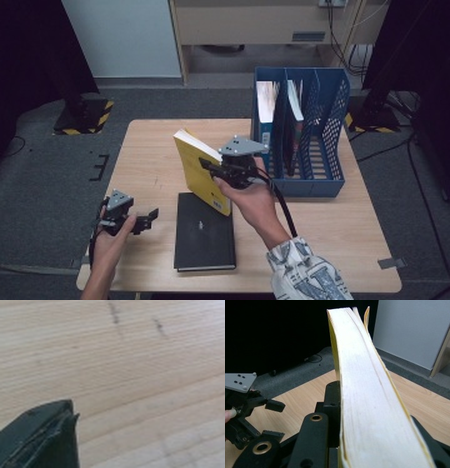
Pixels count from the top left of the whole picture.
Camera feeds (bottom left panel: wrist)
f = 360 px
dist point <119, 340> to point <209, 390> in inches? A rough figure will do.
Answer: 2 in
If I'm looking through this camera, how far away is point <209, 390> in inches? A rough figure will do.
Answer: 7 in
the depth at point <45, 370> in inches? A rough figure will do.
Answer: 7 in
What's the depth of point <127, 385> in this frame in inches? A rough figure will do.
Answer: 7 in
How far does point <125, 384> lie from the point of view of this shot in inches? A rough figure will do.
Answer: 7 in
